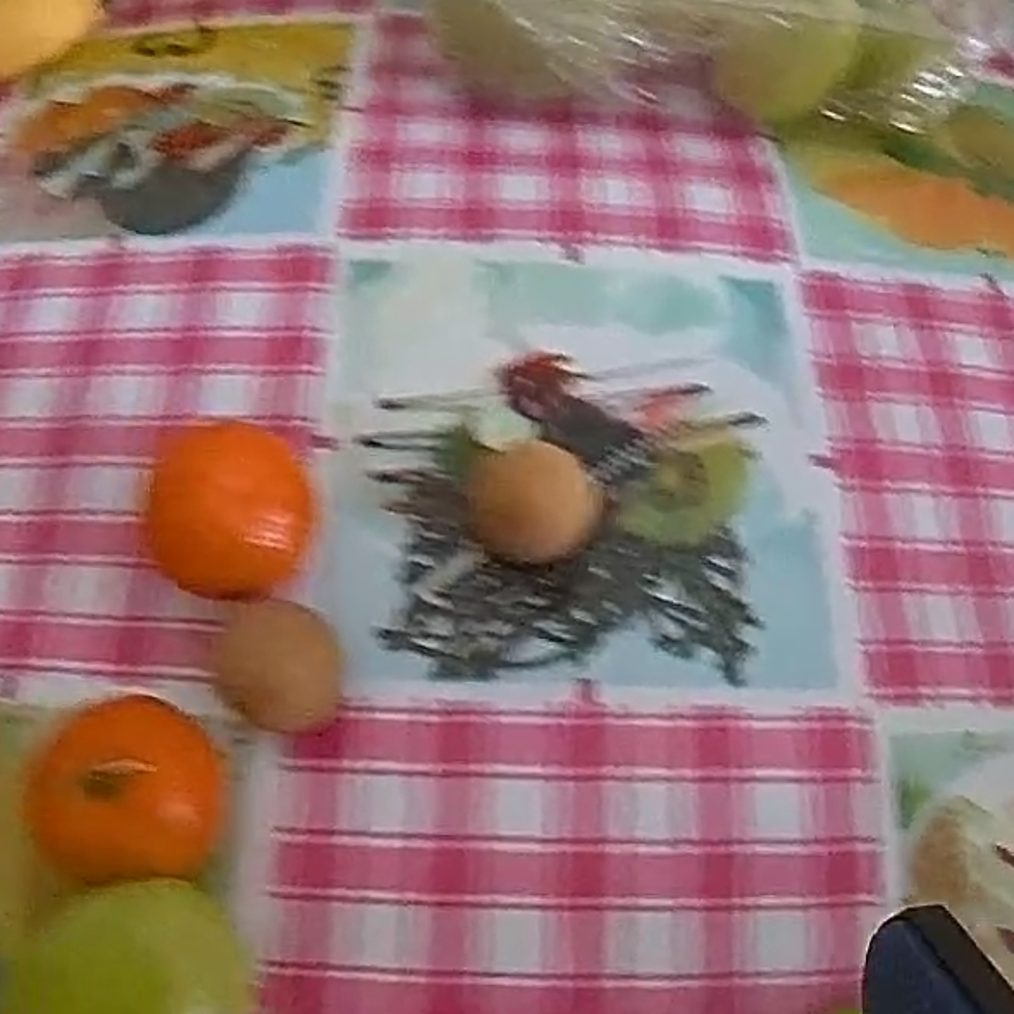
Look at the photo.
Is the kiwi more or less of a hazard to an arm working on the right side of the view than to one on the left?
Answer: Less
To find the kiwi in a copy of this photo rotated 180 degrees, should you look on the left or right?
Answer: Right
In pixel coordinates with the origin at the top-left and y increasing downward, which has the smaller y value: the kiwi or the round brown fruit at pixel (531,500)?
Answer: The round brown fruit
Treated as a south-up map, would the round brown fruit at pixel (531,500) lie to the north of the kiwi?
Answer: No
